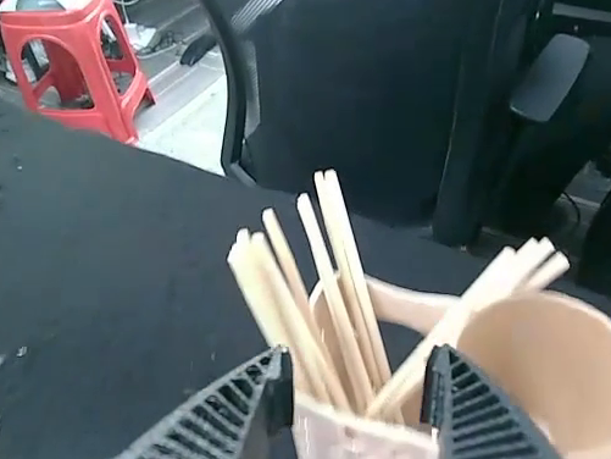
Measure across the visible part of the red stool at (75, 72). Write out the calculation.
Physical span ≈ 32.8 cm
Edges: (22, 93), (132, 51)
Span in pixels = √((132 − 22)² + (93 − 51)²) = 118 px
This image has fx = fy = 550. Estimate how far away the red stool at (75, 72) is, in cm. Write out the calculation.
Depth = focal length × physical span / span in pixels = 550 × 32.8 / 118 = 152.9 cm
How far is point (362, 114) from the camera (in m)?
0.705
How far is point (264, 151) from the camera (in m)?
0.827
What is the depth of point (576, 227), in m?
1.202
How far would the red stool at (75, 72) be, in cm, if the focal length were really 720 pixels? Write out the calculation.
Depth = focal length × physical span / span in pixels = 720 × 32.8 / 118 = 200.1 cm
